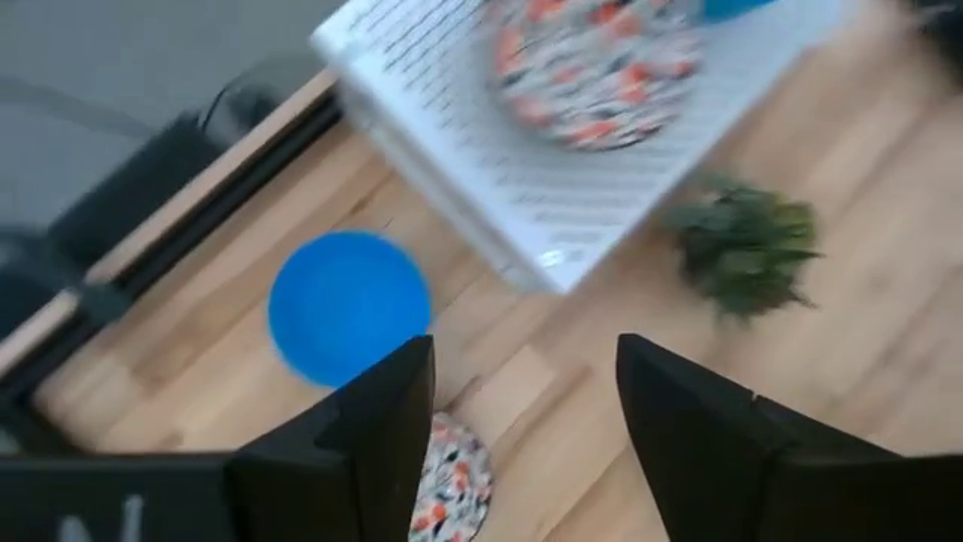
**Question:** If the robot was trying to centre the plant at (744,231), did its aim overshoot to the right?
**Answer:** No.

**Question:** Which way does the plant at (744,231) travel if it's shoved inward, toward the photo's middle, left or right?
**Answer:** Left.

